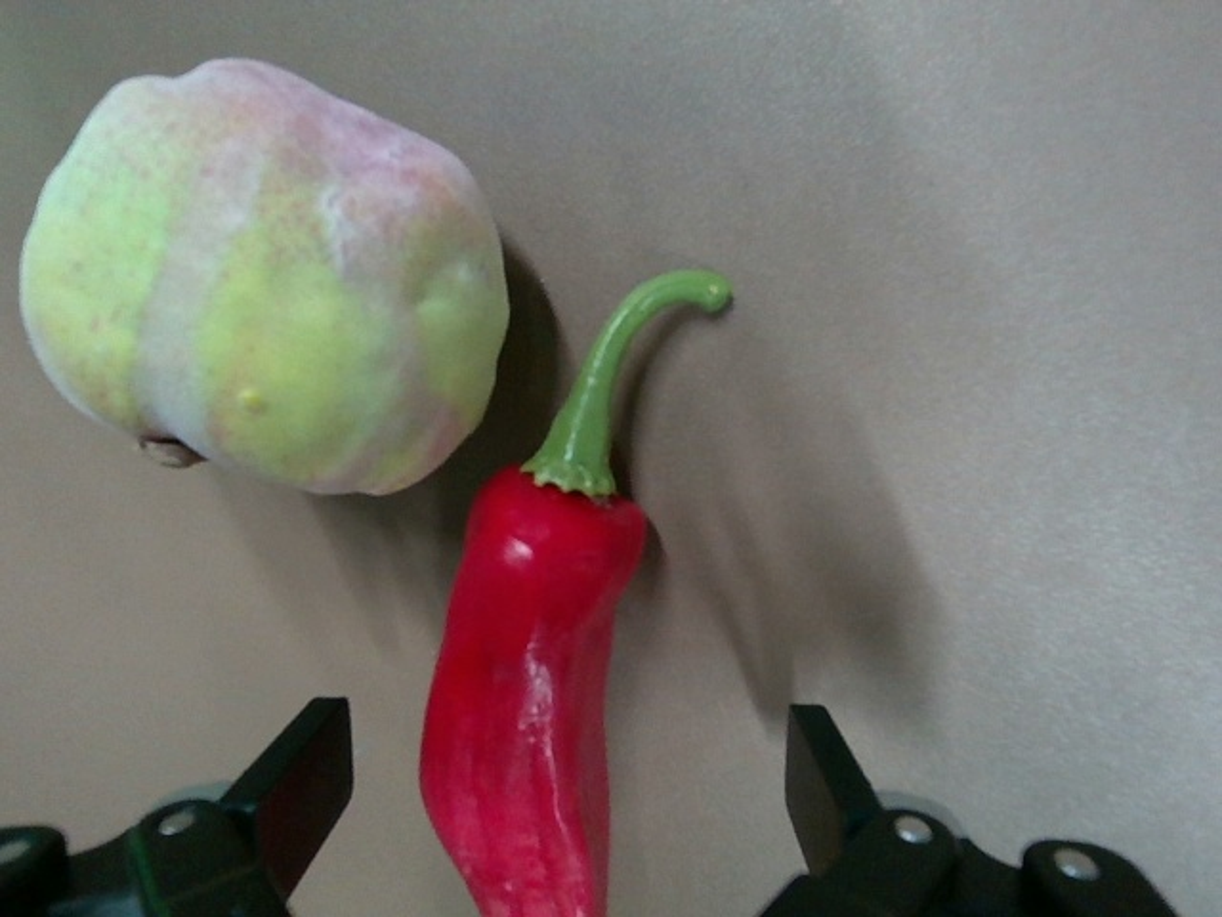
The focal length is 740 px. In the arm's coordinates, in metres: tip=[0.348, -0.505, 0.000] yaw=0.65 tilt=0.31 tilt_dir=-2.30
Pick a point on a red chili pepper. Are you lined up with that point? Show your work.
Red chili pepper: at (527, 715)
Where the gripper would land: (570, 746)
Gap right in the image: about 0.004 m
Gap up in the image: about 0.023 m
Image right, in the arm's axes = (cos(yaw), sin(yaw)) = (cos(0.65), sin(0.65)) = (0.796, 0.605)
Image up, in the arm's axes = (-sin(yaw), cos(yaw)) = (-0.605, 0.796)
Move = gap right * image right + gap up * image up = 0.004 * (0.796, 0.605) + 0.023 * (-0.605, 0.796) = (-0.011, 0.021) m
Target = tip + move = (0.348, -0.505) + (-0.011, 0.021) = (0.337, -0.484) m
Distance to move = sqrt((-0.011)^2 + 0.021^2) = 0.024 m
Lined up (within 0.02 m)? 0.024 >= 0.02, so no
